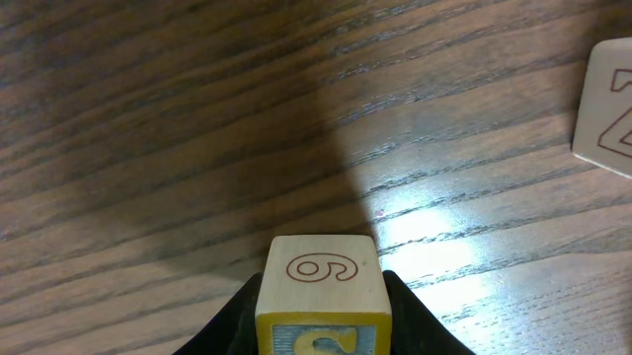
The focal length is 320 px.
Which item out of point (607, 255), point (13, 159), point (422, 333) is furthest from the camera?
point (607, 255)

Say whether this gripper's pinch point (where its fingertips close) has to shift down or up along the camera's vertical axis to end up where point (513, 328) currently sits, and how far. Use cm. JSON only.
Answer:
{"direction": "down", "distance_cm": 2.1}

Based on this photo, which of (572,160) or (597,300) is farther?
(597,300)

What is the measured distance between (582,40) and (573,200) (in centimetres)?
4.6

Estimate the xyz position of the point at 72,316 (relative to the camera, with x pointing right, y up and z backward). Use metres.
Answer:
(-0.080, -0.045, -0.104)

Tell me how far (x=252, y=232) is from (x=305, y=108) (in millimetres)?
39

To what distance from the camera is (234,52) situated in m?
0.076

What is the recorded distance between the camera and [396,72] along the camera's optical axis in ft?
0.260

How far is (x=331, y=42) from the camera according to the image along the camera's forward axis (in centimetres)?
7.6

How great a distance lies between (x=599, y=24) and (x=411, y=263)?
0.079 m

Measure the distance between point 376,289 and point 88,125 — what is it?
0.083 meters

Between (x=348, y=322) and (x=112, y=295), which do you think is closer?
(x=348, y=322)

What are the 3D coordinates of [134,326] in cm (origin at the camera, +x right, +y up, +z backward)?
(-6.1, -5.0, -10.6)

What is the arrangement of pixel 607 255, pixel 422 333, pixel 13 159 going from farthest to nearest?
pixel 607 255
pixel 13 159
pixel 422 333

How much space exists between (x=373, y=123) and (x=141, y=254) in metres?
0.078

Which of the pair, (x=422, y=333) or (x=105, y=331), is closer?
(x=422, y=333)

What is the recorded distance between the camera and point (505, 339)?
0.382ft

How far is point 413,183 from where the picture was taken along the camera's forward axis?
0.091m

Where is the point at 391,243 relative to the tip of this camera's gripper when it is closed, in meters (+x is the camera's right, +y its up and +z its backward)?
(0.023, 0.014, -0.003)

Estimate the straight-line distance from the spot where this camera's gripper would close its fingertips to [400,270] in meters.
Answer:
0.028

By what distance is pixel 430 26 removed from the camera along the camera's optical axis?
0.075m

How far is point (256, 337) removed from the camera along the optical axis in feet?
0.240

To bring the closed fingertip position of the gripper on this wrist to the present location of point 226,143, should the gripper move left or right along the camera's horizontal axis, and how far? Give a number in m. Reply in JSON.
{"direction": "left", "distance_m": 0.023}

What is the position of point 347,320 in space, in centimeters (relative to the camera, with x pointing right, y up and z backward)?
(0.6, -3.1, -7.0)

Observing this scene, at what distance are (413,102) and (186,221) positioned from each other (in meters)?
0.071

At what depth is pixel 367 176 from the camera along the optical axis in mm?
89

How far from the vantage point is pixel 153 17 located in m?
0.072
